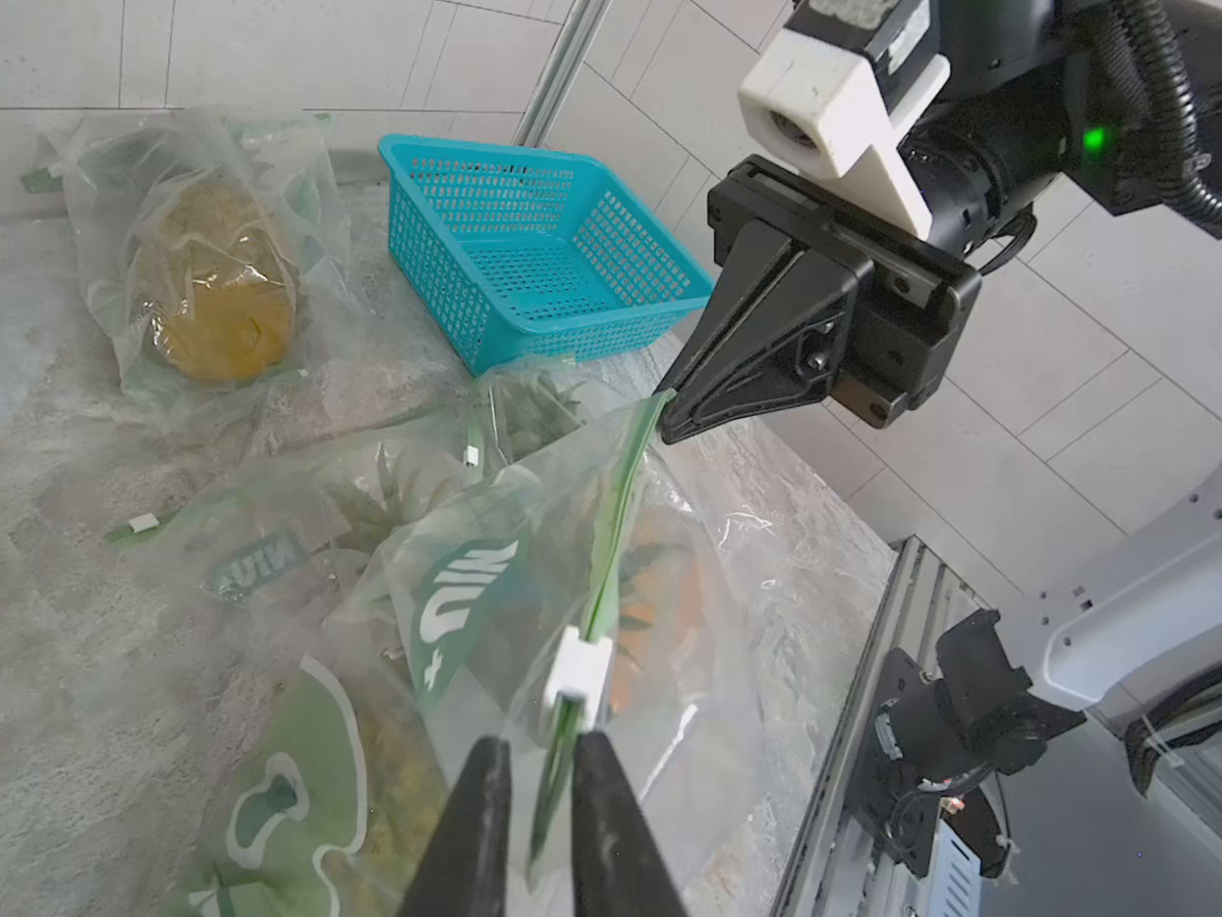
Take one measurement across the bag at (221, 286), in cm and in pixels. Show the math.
True size ~ 23.1 cm
Edges: (185, 111), (247, 409)
Size in pixels = sqrt((247 - 185)**2 + (409 - 111)**2) = 304 px
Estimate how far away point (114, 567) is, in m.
0.373
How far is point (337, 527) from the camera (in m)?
0.455
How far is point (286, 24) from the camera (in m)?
0.581
